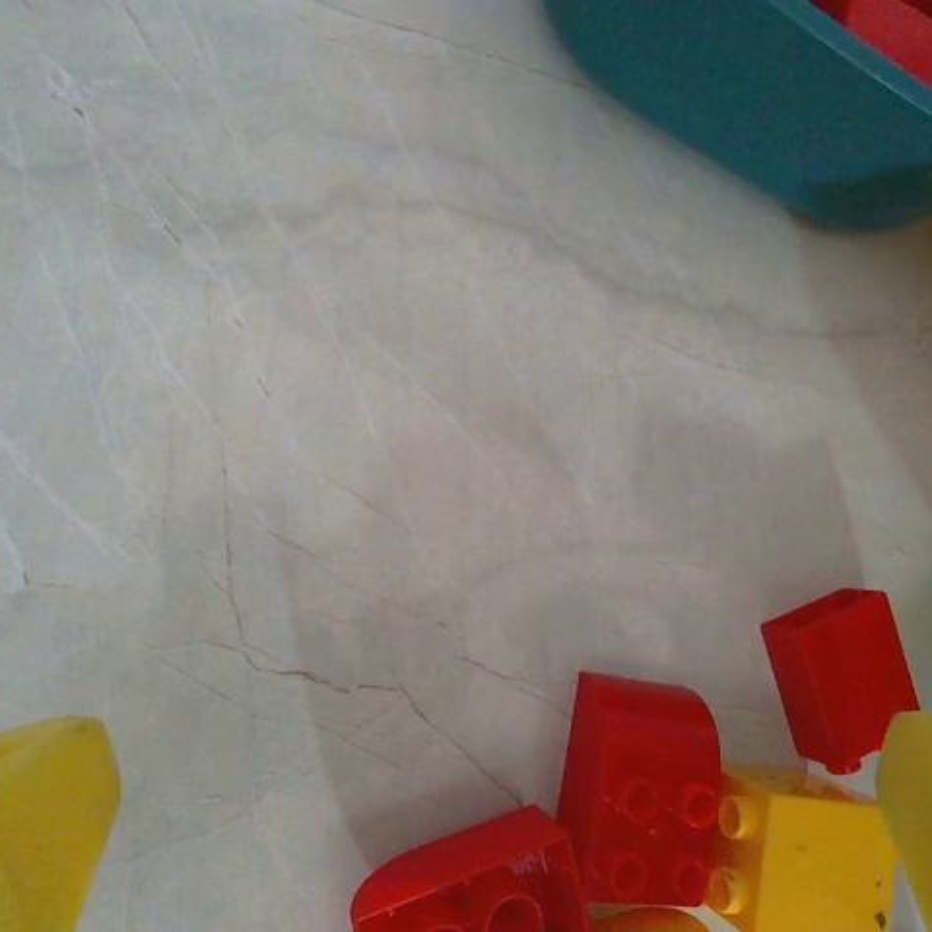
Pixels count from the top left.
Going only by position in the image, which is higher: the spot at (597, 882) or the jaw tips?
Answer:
The jaw tips are higher in the image.
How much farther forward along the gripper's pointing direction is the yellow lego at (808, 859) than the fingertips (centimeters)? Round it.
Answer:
It's 5 cm.
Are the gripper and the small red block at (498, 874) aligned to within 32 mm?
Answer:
no
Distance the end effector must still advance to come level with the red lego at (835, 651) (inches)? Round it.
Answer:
Still 4 in.
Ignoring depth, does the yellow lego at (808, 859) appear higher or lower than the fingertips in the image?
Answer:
The yellow lego at (808, 859) is lower in the image.
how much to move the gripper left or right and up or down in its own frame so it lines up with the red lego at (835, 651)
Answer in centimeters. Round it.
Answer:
To line the gripper up with the red lego at (835, 651) in its own frame, it should move 9 cm to the right and 6 cm down.
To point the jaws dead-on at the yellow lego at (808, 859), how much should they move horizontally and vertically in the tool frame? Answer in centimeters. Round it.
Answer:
You'd move 7 cm to the right and 8 cm down.
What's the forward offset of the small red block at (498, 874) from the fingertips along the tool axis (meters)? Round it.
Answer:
Approximately 0.04 m.
